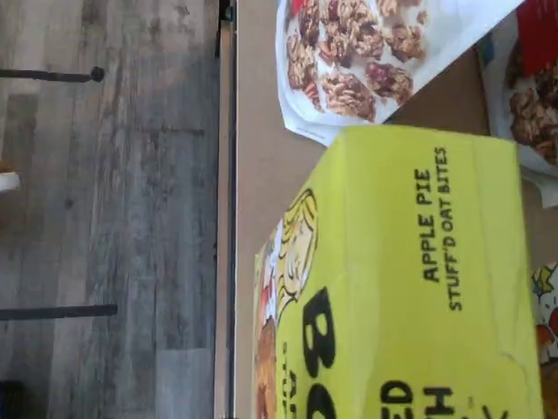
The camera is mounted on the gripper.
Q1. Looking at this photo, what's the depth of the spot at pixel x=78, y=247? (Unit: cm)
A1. 98.1 centimetres

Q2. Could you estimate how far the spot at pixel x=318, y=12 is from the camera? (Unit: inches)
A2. 9.7 inches

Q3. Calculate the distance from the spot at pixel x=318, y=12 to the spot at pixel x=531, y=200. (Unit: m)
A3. 0.166 metres

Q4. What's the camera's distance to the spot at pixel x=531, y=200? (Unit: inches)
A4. 12.3 inches

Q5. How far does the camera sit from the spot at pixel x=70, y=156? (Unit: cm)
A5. 103.5 centimetres

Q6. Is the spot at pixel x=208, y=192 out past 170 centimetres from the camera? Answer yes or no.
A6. No

